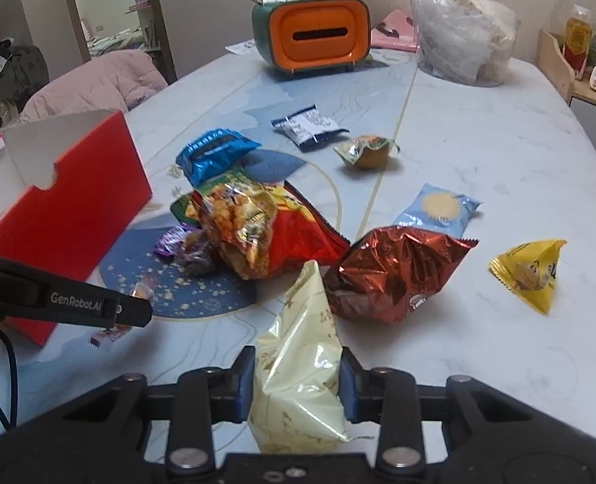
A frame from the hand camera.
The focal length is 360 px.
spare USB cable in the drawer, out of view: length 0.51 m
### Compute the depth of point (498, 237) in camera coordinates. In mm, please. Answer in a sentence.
The distance from the camera to point (498, 237) is 288 mm.

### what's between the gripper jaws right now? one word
Packet

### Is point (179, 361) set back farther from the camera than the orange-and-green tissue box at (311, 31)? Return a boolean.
False

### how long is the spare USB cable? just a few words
0.51 m

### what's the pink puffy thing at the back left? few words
Looks like a padded jacket

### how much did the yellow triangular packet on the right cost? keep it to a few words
Can't tell from the photo

